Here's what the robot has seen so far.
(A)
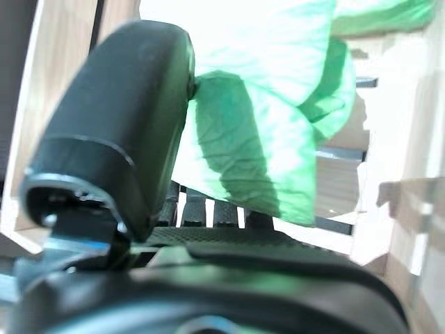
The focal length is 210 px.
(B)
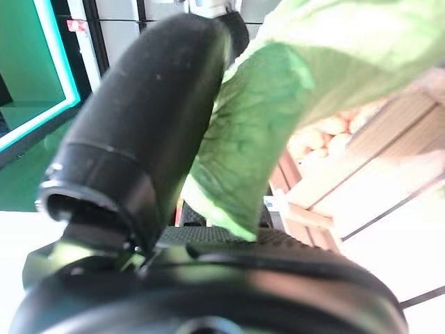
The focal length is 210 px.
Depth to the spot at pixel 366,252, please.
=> About 0.356 m
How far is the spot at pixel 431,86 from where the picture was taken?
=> About 0.284 m
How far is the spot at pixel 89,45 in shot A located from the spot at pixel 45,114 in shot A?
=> About 0.077 m
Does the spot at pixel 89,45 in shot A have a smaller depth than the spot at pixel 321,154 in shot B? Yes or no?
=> Yes
